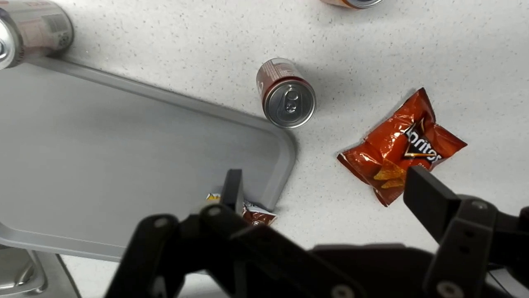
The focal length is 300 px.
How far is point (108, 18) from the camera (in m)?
0.350
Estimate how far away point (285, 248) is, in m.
0.088
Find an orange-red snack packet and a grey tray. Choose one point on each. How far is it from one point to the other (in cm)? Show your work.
Orange-red snack packet: at (408, 142), depth ≈ 43.0 cm
Grey tray: at (120, 150), depth ≈ 42.6 cm
Offset across the image ≈ 40.7 cm
Depth offset = 43.0 - 42.6 = 0.4 cm
Distance = √(offset across the image² + depth offset²) = √(40.7² + 0.4²) = 40.7 cm
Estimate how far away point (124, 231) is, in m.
0.495
